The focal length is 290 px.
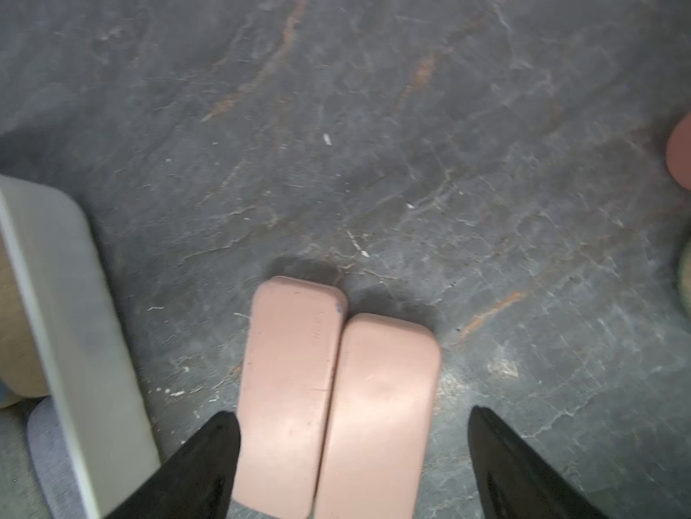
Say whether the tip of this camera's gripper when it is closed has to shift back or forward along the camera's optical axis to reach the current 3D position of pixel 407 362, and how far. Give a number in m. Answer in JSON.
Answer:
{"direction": "forward", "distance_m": 0.101}

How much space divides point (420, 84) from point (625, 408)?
0.260 meters

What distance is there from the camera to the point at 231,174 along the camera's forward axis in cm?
24.9

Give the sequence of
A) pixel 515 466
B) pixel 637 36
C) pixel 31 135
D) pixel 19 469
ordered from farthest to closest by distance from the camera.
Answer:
1. pixel 31 135
2. pixel 19 469
3. pixel 637 36
4. pixel 515 466

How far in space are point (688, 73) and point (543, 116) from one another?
88mm

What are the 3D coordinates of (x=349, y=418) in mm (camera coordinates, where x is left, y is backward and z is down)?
(-3, -204, 104)

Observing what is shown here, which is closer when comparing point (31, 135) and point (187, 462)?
point (187, 462)

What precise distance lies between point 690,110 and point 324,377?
29.4cm

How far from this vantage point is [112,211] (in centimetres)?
27.3

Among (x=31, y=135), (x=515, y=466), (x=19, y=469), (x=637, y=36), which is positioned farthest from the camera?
(x=31, y=135)

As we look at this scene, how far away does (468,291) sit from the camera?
21.3 centimetres

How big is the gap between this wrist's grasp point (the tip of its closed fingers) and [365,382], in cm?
11.0

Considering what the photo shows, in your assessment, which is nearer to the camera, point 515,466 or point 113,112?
point 515,466

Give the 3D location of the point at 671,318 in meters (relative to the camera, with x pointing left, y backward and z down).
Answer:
(-0.220, -0.187, 0.037)

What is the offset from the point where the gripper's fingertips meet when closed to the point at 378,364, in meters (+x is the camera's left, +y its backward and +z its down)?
(-0.019, -0.104, 0.017)

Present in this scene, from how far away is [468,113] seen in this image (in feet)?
0.688

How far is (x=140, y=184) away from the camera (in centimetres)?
26.7

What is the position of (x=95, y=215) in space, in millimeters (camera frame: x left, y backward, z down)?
(232, -277, -38)

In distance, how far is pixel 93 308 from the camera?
24.6 cm

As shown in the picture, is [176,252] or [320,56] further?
[176,252]

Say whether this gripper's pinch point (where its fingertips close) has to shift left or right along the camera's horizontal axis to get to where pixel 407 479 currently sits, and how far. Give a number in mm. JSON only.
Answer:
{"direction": "right", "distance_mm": 39}

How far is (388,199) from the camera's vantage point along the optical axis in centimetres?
22.3

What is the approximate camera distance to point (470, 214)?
0.211 meters

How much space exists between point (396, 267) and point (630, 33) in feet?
0.702

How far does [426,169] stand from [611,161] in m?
0.124

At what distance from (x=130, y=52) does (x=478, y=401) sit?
40.2 centimetres

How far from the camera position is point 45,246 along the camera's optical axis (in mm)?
224
